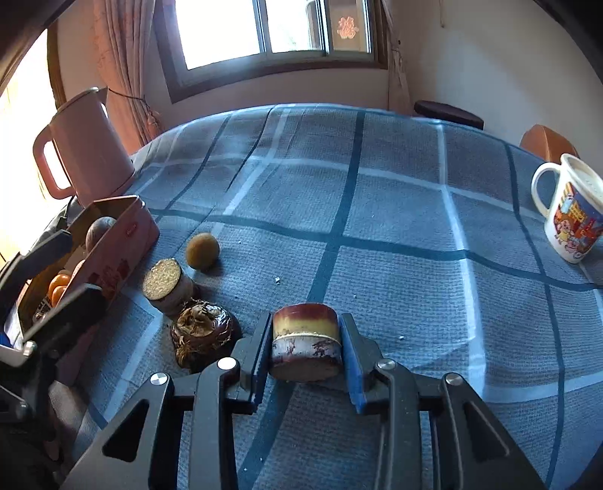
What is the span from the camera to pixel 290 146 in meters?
0.262

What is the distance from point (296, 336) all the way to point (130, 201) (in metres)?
0.226

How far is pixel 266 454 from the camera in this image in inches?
3.29

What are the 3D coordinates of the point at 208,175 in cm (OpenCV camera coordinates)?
(-12.5, -11.0, 27.0)

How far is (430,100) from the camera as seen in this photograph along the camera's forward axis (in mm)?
1597

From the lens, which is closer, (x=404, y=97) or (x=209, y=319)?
(x=209, y=319)

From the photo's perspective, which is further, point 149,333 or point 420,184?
point 420,184

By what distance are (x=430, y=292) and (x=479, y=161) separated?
199 millimetres

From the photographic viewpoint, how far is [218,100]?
3.045 ft

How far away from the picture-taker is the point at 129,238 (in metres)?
0.174

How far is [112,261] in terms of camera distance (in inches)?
6.13

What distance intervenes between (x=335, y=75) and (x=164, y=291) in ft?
5.868

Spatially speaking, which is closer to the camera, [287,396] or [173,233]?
[287,396]

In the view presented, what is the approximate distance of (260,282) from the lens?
0.156m

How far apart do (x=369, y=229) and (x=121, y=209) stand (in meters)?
0.272

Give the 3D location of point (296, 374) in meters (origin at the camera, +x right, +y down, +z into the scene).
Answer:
(-0.004, 0.053, 0.098)

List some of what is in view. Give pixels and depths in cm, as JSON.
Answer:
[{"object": "cylinder", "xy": [306, 345], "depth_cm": 9.2}]

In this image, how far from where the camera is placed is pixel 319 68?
115.1 cm
